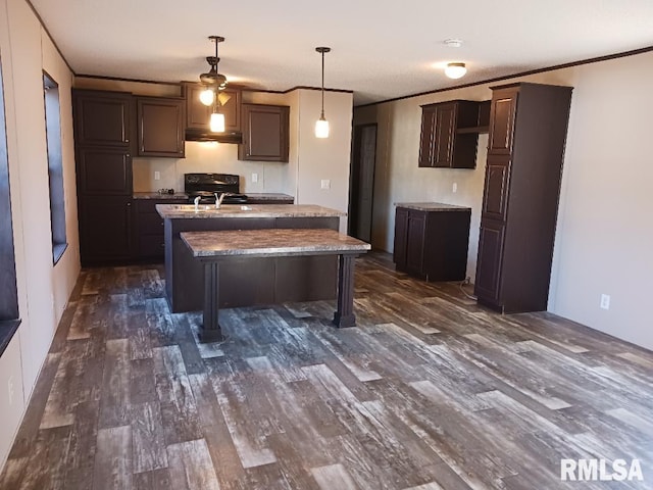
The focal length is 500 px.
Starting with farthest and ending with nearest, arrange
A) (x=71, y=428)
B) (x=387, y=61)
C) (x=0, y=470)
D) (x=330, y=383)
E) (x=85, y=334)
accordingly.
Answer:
1. (x=387, y=61)
2. (x=85, y=334)
3. (x=330, y=383)
4. (x=71, y=428)
5. (x=0, y=470)

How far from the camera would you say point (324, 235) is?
4445mm

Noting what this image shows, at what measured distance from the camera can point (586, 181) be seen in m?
4.52

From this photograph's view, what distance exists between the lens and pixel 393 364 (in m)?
3.57

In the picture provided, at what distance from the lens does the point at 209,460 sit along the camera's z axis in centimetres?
237

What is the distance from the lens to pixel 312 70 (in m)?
5.38

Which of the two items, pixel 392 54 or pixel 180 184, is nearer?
pixel 392 54

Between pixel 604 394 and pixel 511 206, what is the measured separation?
196 cm

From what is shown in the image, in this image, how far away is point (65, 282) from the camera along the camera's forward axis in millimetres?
4602

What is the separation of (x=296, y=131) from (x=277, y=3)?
3615 mm

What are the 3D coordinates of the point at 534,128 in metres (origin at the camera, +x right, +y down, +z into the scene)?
(1.90, -1.07, 4.58)

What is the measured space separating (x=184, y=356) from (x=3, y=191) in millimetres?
1622

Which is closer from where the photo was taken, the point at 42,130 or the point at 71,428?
the point at 71,428

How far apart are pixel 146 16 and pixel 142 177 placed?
3453 mm

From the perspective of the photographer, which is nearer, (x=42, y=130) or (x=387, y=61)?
(x=42, y=130)

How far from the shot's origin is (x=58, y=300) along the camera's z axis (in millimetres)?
4129

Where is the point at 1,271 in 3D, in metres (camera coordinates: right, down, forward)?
(-1.65, 0.13, 2.53)

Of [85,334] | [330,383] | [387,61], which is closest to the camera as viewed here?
[330,383]

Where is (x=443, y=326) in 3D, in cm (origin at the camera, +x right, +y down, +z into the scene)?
(104, 72, 444)

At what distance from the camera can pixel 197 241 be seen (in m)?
3.92

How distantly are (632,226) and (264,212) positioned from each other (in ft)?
10.3

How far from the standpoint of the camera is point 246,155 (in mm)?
6832

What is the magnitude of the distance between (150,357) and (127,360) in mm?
155
